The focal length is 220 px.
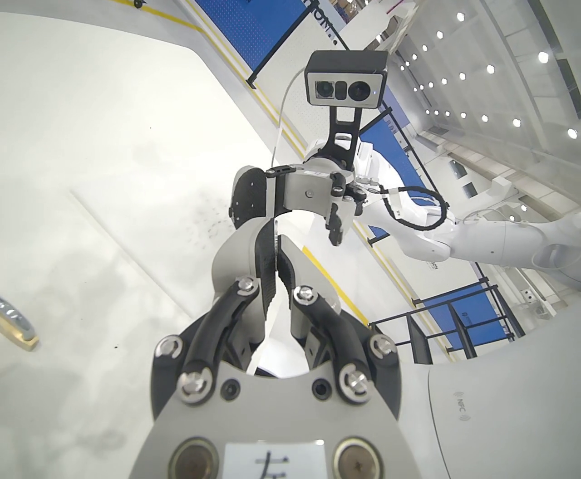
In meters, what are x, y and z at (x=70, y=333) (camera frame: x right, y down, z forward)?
(-0.183, 0.081, 0.174)

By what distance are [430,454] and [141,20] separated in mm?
2858

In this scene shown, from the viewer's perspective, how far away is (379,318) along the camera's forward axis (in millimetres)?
2589

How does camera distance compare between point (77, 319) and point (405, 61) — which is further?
point (405, 61)

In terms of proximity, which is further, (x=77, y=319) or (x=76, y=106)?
(x=76, y=106)

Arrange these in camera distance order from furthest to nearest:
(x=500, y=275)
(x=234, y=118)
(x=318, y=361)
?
1. (x=500, y=275)
2. (x=234, y=118)
3. (x=318, y=361)

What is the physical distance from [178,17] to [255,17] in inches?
33.65

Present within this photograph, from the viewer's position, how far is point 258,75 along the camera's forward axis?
2.702 metres

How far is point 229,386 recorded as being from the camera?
62 mm

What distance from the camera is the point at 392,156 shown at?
2.705 m

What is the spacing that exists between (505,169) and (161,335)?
697.1 centimetres

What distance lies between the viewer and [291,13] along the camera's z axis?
2267 mm

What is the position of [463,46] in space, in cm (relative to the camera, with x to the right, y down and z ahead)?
(355.2, -378.0, 379.4)

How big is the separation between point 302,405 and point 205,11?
376.1 centimetres

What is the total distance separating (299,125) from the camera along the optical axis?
2870 mm

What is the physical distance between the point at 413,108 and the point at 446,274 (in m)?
4.384

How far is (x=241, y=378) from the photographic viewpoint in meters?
0.061

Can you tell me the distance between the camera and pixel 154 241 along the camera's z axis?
26.6 centimetres

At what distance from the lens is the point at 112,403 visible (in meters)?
0.175

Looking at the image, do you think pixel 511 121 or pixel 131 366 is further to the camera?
pixel 511 121

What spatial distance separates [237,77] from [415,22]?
4.754 m

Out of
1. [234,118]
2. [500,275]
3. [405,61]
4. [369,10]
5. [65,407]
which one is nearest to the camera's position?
[65,407]

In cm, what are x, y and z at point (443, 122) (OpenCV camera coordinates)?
(415.4, -302.5, 533.9)
